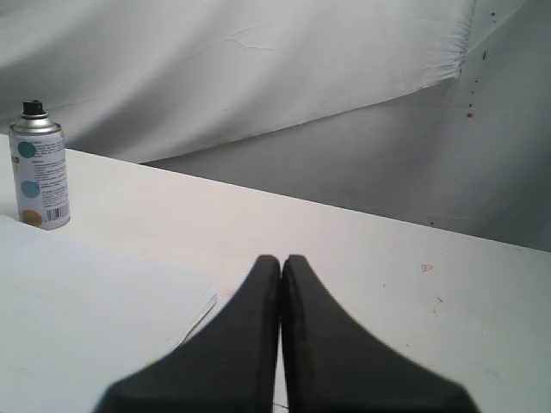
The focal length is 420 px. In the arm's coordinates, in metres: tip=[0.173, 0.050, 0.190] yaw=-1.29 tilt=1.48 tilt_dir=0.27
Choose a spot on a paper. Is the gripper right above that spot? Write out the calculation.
Paper: at (89, 314)
Going straight down, the gripper lands: below the image
Gap right in the image ≈ -0.163 m
Gap up in the image ≈ 0.245 m
Image right, in the arm's axes = (cos(yaw), sin(yaw)) = (cos(-1.29), sin(-1.29)) = (0.277, -0.961)
Image up, in the arm's axes = (-sin(yaw), cos(yaw)) = (0.961, 0.277)
Move = gap right × image right + gap up × image up = -0.163 × (0.277, -0.961) + 0.245 × (0.961, 0.277) = (0.190, 0.225) m
Target = tip + move = (0.173, 0.050) + (0.190, 0.225) = (0.363, 0.275) m
Length of the move = √(0.190² + 0.225²) = 0.294 m
Lined up (within 0.02 m)? 0.294 ≥ 0.02, so no
